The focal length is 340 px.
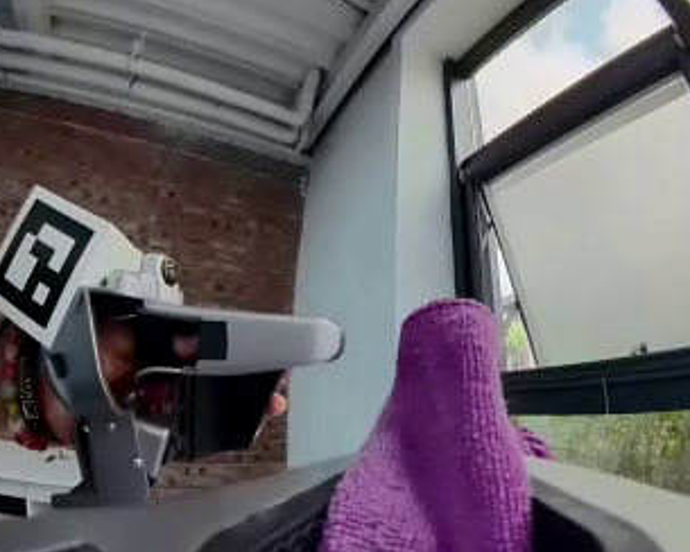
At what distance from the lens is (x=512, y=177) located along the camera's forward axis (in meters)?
1.137

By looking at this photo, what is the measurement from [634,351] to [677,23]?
2.997 ft

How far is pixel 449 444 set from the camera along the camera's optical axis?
0.076 meters

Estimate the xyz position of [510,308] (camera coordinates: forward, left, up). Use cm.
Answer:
(111.0, -58.0, -11.9)

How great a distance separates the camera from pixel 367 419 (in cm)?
100.7

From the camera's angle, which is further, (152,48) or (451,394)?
(152,48)

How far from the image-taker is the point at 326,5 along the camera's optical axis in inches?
63.97

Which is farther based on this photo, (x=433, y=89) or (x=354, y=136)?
(x=354, y=136)

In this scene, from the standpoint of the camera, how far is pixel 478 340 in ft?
0.284

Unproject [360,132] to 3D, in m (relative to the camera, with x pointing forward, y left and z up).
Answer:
(1.584, -0.056, 0.687)

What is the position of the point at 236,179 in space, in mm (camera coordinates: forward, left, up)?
(2136, 686, 589)

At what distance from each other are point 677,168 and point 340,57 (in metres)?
1.881

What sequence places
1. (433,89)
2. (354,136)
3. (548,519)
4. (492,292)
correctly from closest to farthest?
(548,519)
(492,292)
(433,89)
(354,136)

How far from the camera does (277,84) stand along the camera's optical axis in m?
2.152

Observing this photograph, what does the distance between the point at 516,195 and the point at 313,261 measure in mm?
1065

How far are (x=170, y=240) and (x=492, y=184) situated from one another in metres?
1.663

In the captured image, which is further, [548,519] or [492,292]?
[492,292]

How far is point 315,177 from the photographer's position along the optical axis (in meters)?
2.165

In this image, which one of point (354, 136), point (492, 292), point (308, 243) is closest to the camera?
point (492, 292)

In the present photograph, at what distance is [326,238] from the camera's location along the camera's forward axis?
167.8 centimetres

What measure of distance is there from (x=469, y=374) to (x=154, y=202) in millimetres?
2167

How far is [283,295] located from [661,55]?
2.010m

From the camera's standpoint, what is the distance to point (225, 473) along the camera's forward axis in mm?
1659
